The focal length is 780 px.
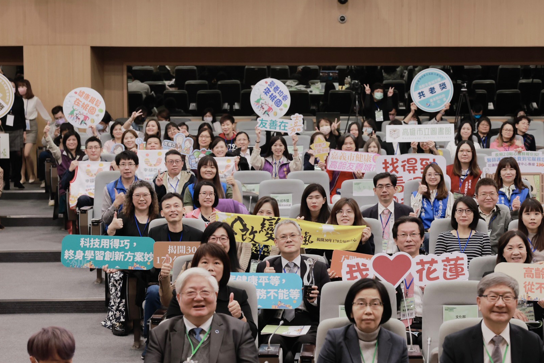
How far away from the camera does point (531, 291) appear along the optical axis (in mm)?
4170

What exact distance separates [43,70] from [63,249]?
7502 mm

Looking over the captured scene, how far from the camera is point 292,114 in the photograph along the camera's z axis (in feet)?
40.5

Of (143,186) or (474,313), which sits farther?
(143,186)

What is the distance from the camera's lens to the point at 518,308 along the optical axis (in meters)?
4.50

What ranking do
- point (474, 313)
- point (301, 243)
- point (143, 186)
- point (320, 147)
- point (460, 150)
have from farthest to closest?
point (320, 147) > point (460, 150) > point (143, 186) > point (301, 243) > point (474, 313)

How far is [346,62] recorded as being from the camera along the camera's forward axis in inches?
479

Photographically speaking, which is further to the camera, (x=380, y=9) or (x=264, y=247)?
(x=380, y=9)

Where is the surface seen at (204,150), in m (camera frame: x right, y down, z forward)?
(-0.74, -0.33, 8.62)

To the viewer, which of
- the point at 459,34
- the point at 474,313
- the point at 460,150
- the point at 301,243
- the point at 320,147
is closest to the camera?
the point at 474,313

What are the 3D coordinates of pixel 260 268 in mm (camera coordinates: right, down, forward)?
(-74, 538, 4868)

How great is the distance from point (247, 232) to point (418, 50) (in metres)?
7.37

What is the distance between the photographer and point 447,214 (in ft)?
20.7

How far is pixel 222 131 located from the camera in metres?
10.1

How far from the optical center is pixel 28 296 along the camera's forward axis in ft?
21.3

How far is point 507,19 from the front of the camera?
448 inches

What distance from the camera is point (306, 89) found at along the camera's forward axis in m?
12.3

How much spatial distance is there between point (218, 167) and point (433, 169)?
6.89 ft

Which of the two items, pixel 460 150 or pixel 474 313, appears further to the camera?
pixel 460 150

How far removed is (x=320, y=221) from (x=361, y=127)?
4.61 m

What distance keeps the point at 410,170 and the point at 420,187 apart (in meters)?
0.99

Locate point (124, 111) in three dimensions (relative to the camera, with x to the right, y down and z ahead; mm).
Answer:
(-2287, -1082, 12435)

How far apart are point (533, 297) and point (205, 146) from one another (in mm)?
5117
